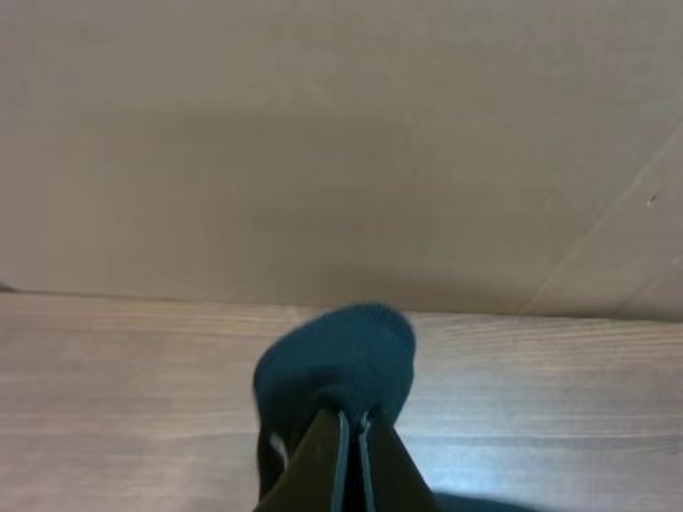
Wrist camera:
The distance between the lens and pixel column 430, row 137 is 35.4 cm.
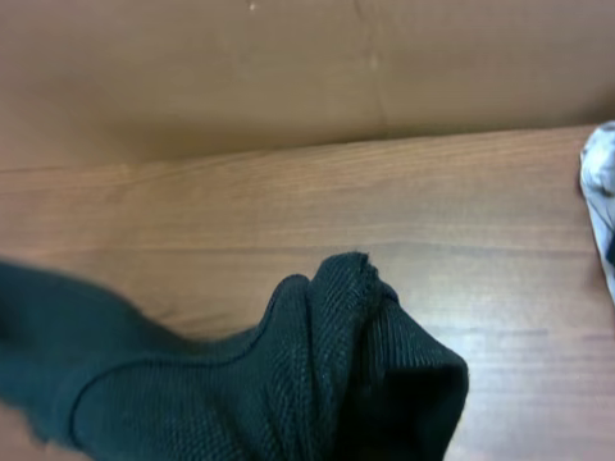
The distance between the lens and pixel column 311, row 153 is 61.3 cm.
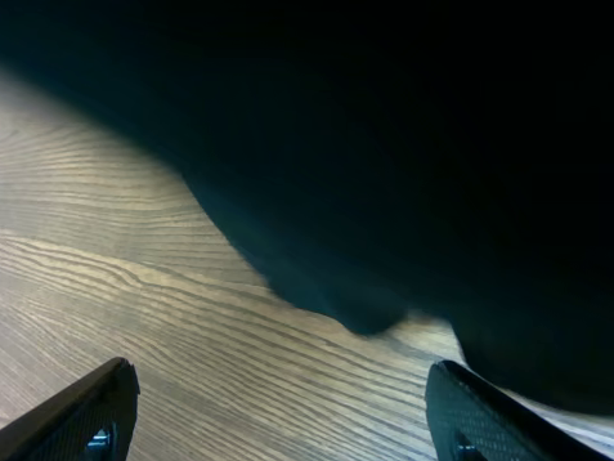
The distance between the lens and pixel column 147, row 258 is 30.8 cm.
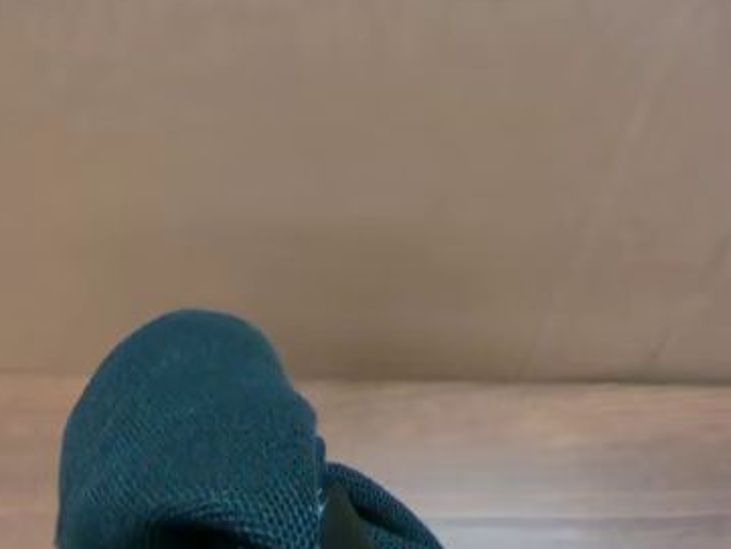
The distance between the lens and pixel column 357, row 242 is 59.1 cm.
